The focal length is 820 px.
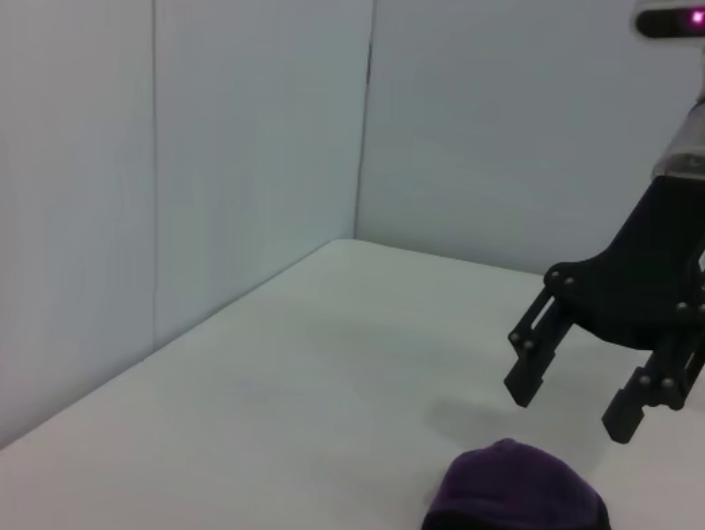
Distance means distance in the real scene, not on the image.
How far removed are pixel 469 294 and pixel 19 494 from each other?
48.6 centimetres

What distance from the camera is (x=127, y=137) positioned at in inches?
21.51

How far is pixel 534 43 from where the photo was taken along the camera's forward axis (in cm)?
82.5

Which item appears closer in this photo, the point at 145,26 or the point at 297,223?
the point at 145,26

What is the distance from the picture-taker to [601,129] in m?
0.825

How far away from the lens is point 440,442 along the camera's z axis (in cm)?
55.9

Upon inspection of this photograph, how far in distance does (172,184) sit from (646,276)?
336 mm

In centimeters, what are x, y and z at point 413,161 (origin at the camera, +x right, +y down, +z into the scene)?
(6.7, -11.3, 90.3)

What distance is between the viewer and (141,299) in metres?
0.605

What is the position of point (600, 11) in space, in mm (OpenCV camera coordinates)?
(233, -239, 794)

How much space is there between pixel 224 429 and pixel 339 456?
7.9 cm

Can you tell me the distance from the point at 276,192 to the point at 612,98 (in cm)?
33.9

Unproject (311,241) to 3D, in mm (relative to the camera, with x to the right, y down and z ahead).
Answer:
(-43, -25, 856)

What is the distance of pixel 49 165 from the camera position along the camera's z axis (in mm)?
487

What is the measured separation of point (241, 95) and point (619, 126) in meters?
0.382

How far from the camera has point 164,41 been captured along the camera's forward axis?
0.557m

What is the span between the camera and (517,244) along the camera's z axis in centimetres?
88.9

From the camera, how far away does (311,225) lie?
84.6 centimetres

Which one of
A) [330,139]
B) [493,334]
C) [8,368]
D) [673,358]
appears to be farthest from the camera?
[330,139]

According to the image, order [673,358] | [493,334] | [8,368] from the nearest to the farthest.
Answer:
[673,358], [8,368], [493,334]

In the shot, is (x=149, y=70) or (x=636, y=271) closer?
(x=636, y=271)

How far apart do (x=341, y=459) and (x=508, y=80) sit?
18.63 inches

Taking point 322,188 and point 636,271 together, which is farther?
point 322,188
